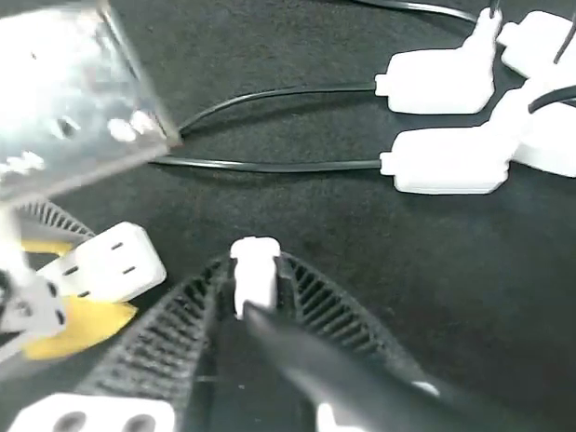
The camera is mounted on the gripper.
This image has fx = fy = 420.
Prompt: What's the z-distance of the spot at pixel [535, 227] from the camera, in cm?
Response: 21.0 centimetres

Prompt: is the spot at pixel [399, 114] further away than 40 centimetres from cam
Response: nope

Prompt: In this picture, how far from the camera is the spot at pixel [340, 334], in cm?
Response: 9.9 centimetres

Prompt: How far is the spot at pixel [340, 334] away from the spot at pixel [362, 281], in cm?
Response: 10.9 centimetres

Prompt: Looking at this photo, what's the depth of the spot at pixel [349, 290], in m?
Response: 0.203 metres

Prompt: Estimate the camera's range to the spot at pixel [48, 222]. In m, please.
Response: 0.177 metres

